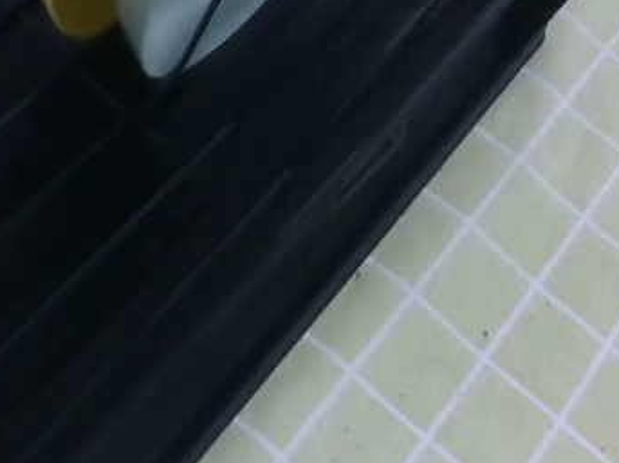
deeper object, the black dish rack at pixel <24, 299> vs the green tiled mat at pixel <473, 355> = the green tiled mat
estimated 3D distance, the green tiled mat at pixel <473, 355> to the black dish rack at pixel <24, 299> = 18.8 cm
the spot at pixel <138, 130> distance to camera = 42.3 cm
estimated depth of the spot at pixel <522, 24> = 52.0 cm
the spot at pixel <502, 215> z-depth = 48.8 cm
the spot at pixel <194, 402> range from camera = 38.3 cm
